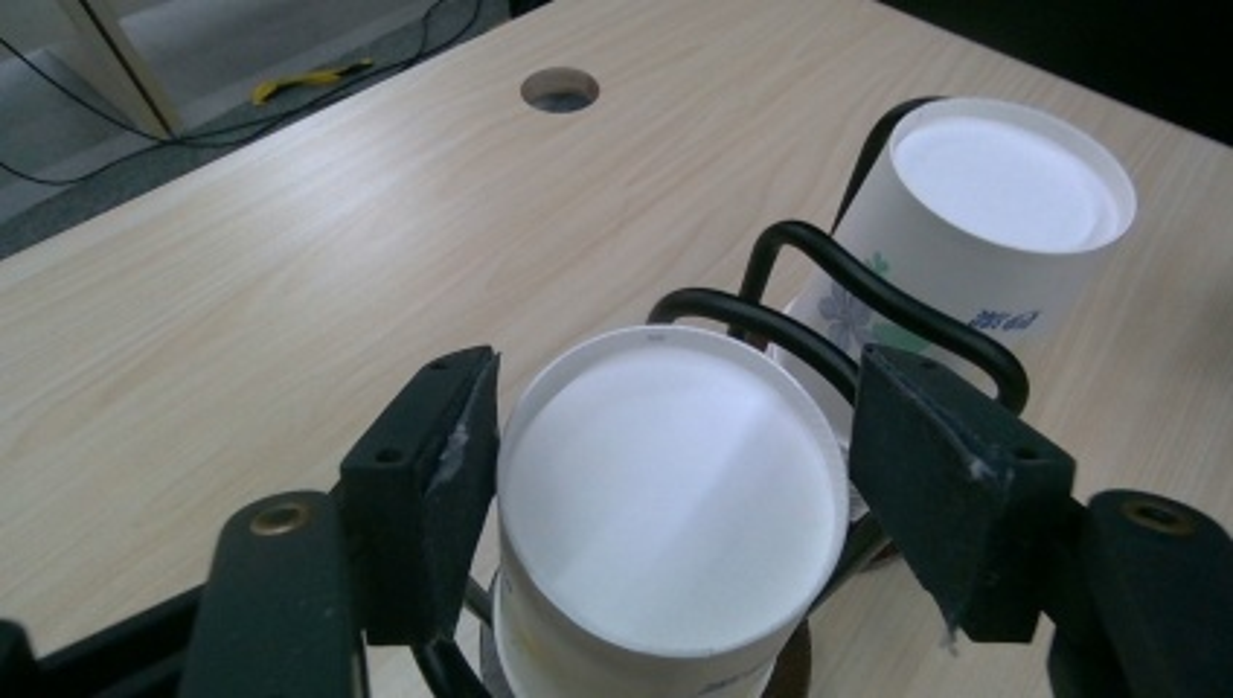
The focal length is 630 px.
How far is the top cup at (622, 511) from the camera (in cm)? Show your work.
True size ≈ 4.6 cm
Edges: (501, 511), (847, 511)
Size in pixels = 847 - 501 = 346 px
Depth = focal length · true size / size in pixels = 630 · 4.6 / 346 = 8.4 cm
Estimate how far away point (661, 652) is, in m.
0.072
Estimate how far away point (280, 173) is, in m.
0.342
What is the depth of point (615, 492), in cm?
8.4
